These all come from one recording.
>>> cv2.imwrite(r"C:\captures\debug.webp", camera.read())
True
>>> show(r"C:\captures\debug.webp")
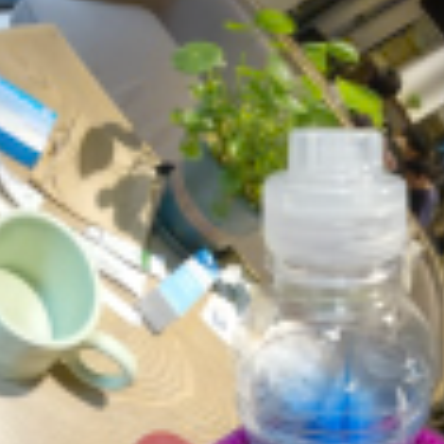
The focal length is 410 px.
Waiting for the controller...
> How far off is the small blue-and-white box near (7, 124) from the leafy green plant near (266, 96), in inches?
approx. 10.5 in
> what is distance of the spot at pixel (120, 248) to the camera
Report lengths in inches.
approx. 17.0 in
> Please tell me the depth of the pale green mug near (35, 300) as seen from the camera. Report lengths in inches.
approx. 12.5 in
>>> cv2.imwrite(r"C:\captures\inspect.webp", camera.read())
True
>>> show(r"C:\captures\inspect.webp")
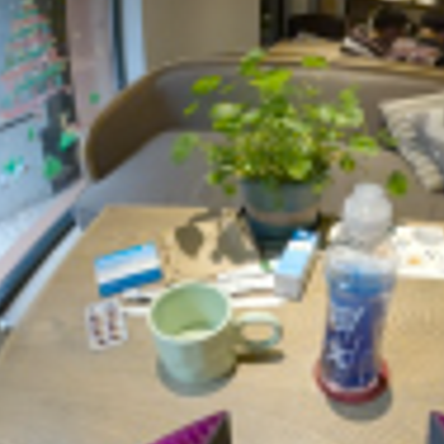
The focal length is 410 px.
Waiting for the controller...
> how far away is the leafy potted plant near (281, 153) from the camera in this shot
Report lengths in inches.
approx. 23.3 in
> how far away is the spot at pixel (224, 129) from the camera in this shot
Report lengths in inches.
approx. 23.6 in
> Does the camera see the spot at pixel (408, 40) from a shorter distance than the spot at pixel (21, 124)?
no
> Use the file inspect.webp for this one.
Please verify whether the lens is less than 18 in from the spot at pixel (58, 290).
no
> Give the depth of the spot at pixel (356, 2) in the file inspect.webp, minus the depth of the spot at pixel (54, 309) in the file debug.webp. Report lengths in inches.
194.8 in
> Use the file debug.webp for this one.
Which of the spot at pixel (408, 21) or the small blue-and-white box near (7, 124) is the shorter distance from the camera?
the small blue-and-white box near (7, 124)
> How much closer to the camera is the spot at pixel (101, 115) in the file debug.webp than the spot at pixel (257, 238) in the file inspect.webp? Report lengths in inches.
5.6 in
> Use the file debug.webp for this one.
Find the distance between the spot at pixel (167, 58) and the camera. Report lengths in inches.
approx. 50.4 in
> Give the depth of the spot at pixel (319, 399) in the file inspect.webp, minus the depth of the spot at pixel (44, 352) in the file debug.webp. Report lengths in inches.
7.5 in
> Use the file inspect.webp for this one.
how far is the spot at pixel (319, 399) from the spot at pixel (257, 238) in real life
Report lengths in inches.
approx. 12.5 in
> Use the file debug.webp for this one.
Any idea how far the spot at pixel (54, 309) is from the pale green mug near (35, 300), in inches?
approx. 0.8 in
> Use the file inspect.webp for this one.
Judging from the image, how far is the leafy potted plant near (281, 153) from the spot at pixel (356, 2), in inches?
approx. 232.5 in
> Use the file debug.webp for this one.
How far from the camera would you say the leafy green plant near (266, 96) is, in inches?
approx. 15.8 in
